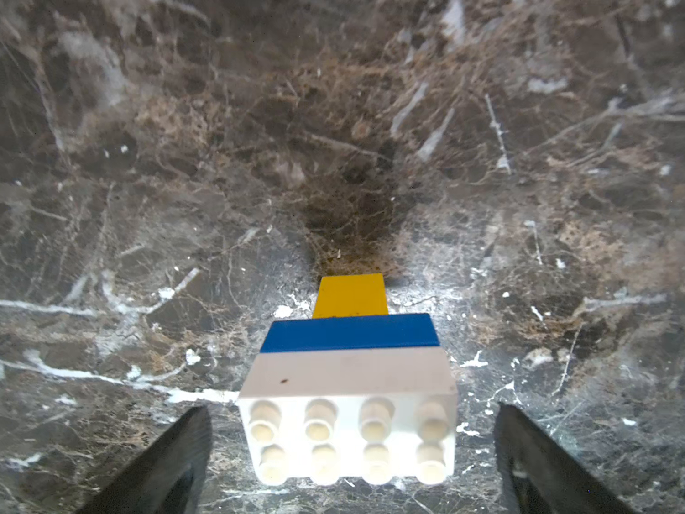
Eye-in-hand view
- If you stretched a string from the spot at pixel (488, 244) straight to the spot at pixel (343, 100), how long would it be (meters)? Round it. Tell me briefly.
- Roughly 0.09 meters.
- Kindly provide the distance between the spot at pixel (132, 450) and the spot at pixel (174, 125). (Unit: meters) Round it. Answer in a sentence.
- They're about 0.20 meters apart.
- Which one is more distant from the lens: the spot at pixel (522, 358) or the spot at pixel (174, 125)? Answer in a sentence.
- The more distant is the spot at pixel (522, 358).
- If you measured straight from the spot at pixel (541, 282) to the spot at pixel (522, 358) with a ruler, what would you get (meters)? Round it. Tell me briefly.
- 0.04 meters
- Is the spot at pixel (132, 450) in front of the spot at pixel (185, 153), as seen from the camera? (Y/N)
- N
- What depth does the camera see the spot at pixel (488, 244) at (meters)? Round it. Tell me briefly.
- Around 0.15 meters.
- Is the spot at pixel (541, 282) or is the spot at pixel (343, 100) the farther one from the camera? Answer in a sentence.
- I think the spot at pixel (541, 282).
